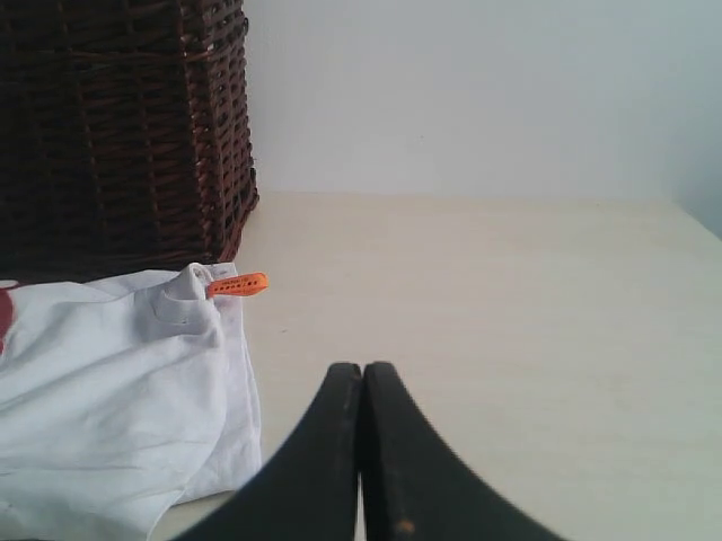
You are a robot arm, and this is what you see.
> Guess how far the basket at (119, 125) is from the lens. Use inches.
17
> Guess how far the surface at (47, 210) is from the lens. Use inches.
19
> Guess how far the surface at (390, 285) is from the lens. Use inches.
21
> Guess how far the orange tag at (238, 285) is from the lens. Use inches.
18
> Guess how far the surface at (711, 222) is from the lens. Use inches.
29
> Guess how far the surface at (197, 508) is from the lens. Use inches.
12
